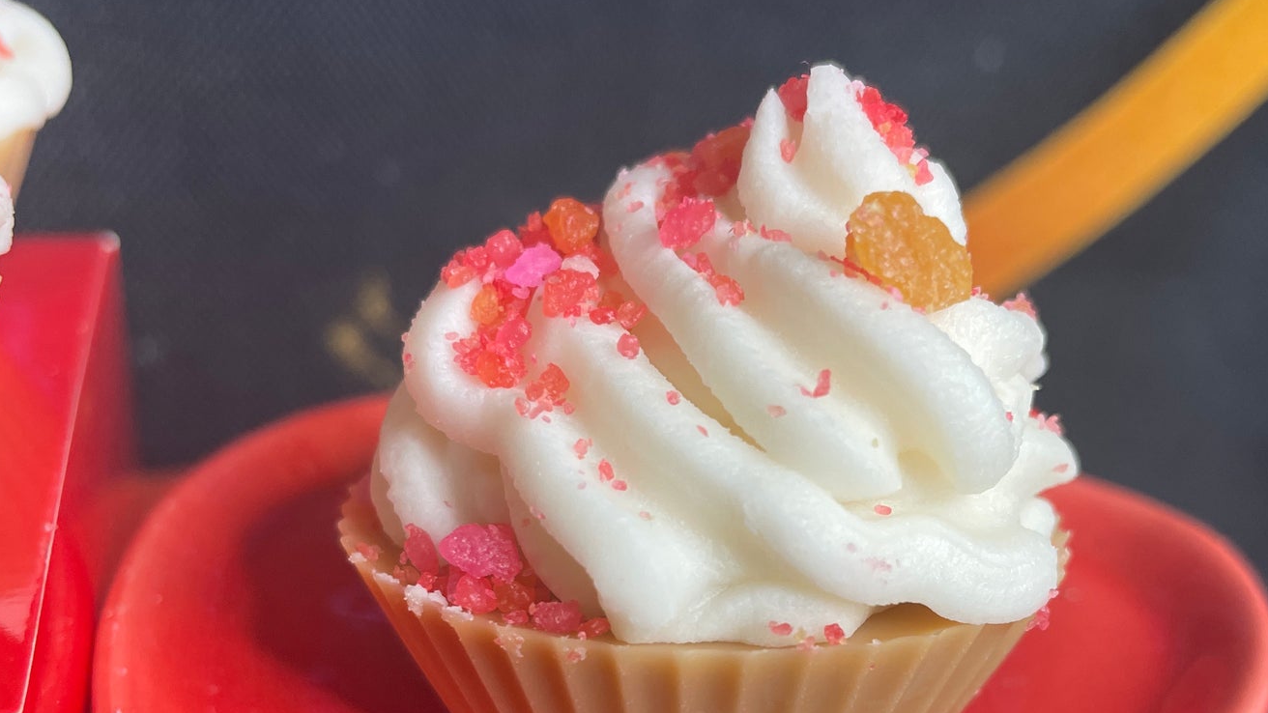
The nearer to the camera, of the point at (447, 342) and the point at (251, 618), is the point at (447, 342).
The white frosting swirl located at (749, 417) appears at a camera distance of 184 mm.
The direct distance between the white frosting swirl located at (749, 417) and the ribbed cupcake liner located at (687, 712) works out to 27 mm.
